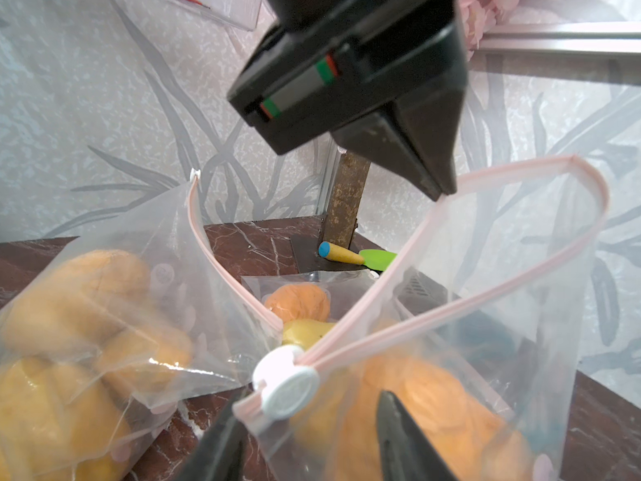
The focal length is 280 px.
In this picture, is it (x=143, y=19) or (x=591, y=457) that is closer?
(x=591, y=457)

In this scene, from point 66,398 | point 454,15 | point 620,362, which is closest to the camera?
point 454,15

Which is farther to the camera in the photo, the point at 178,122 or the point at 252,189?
the point at 252,189

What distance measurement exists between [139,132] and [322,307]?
0.422 metres

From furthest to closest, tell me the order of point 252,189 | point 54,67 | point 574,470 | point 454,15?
point 252,189, point 54,67, point 574,470, point 454,15

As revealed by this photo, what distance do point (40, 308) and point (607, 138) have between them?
62.8 cm

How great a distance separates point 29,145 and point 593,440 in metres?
0.793

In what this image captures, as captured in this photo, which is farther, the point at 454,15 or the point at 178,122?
the point at 178,122

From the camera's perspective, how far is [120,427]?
0.473ft

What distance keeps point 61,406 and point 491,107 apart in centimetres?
62.0

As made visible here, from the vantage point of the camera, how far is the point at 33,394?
132 millimetres

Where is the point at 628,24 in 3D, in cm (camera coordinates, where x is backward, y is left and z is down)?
(-35.0, -36.8, -24.1)

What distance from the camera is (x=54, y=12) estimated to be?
1.170 feet

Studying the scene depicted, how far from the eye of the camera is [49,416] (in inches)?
5.04

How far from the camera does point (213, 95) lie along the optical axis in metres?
0.514

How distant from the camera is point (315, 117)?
9.5cm

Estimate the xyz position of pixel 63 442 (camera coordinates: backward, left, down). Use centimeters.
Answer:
(-12.7, 12.4, 9.1)

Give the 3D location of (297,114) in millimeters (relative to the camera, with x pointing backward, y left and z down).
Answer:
(-96, 8, -40)

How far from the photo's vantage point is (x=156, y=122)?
18.75 inches

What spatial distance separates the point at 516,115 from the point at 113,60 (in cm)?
63.5

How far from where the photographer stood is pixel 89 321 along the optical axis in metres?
0.151

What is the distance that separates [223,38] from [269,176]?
0.261m

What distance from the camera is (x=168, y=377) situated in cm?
13.0
